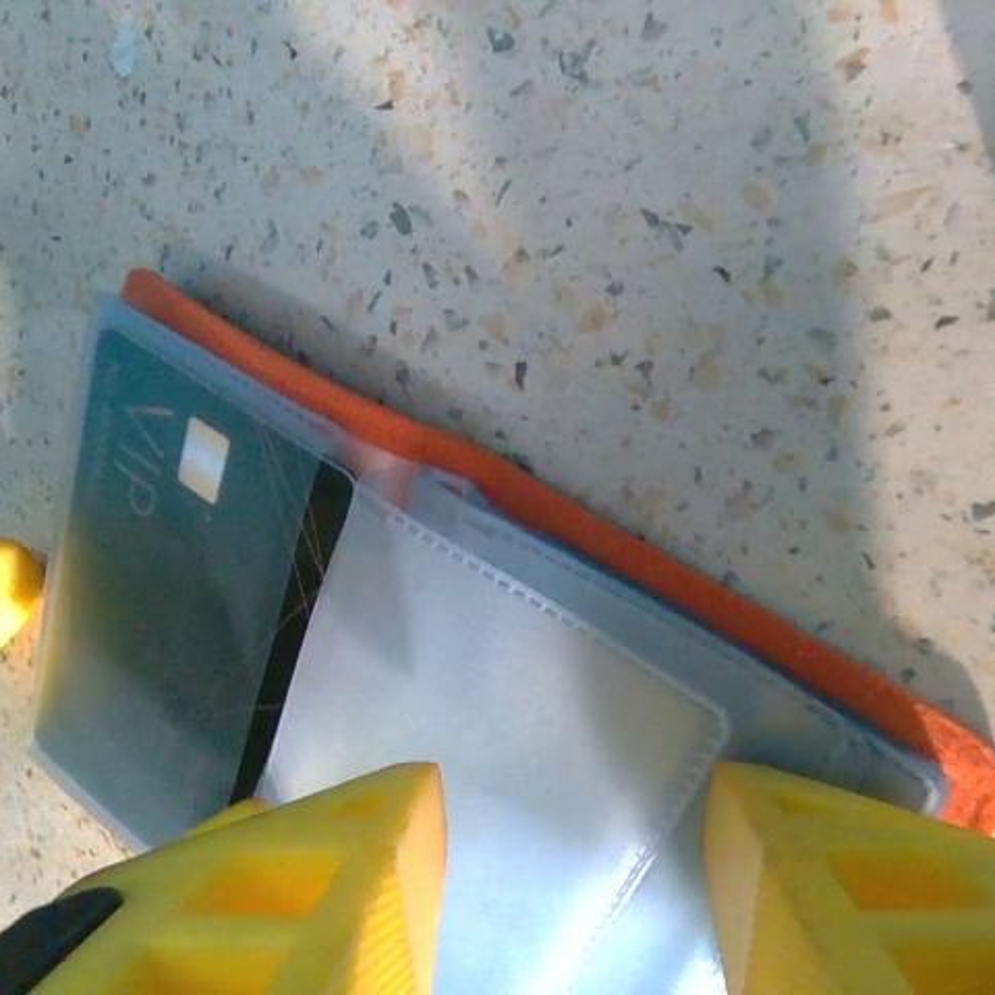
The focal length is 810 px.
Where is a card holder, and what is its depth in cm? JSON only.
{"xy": [573, 751], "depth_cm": 9.8}
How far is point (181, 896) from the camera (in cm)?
6.4
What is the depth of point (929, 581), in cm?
8.4
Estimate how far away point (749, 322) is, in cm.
9.0
